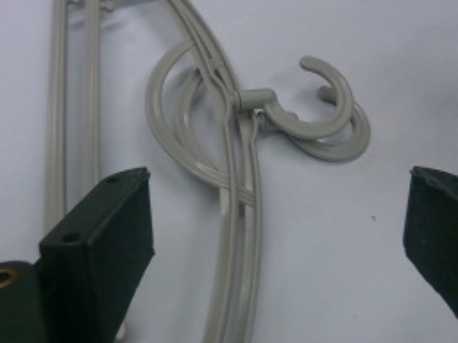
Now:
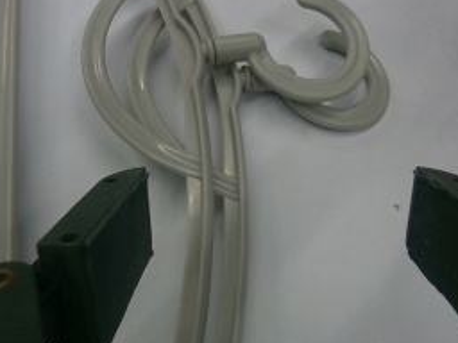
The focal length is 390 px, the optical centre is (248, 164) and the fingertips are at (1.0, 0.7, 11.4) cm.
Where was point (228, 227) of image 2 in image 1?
[247, 226]
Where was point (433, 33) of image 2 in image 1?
[406, 87]
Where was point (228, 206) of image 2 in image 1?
[248, 211]
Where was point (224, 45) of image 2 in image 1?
[246, 96]
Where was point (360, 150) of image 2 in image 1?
[348, 176]
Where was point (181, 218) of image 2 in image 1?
[214, 220]
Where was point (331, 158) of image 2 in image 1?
[325, 181]
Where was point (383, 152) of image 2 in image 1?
[365, 177]
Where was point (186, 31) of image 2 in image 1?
[218, 85]
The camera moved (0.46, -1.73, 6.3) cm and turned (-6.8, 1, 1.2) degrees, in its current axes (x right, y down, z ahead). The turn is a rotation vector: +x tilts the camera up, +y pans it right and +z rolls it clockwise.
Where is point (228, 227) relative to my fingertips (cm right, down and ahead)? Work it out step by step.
Match in image 1: (247, 226)
Lens distortion: small
Corrected for the turn = (247, 226) rotated by (6.8, -1, -1.2) degrees = (241, 179)
Shift in y = 179 - 227 = -48 px
Pixels from centre = 179 - 164 = 15 px
Depth = (focal length * move down - pixels from centre * move ahead) / shift = (390 * (-1.73) - 15 * 6.3) / (-48) = (-674.7 - 94.5) / (-48) = -769.2 / (-48) = 16.0 cm
Right of the camera = (x - centre x) * depth / focal length = (228 - 248) * 16.0 / 390 = -0.8 cm
Down from the camera = (y - centre y) * depth / focal length = (227 - 164) * 16.0 / 390 = 2.6 cm
From the fingertips = (right, down, depth) - fingertips = (-0.8, 2.6, 16.0) - (1.0, 0.7, 11.4) = (-1.8, 1.9, 4.6) cm
Between the fingers? no
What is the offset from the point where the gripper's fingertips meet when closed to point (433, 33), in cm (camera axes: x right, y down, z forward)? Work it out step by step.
Match in image 1: (406, 87)
Lens distortion: small
Corrected for the turn = (406, 87) rotated by (6.8, -1, -1.2) degrees = (401, 35)
Shift in x = 401 - 433 = -32 px
Pixels from centre = 401 - 248 = 153 px
Depth = (focal length * move right - pixels from centre * move ahead) / shift = (390 * 0.46 - 153 * 6.3) / (-32) = (179.4 - 963.9) / (-32) = -784.5 / (-32) = 24.5 cm
Right of the camera ≈ 11.7 cm
Down from the camera ≈ -8.4 cm
From the fingertips = (right, down, depth) - fingertips = (11.7, -8.4, 24.5) - (1.0, 0.7, 11.4) = (10.7, -9.1, 13.1) cm
Between the fingers? no
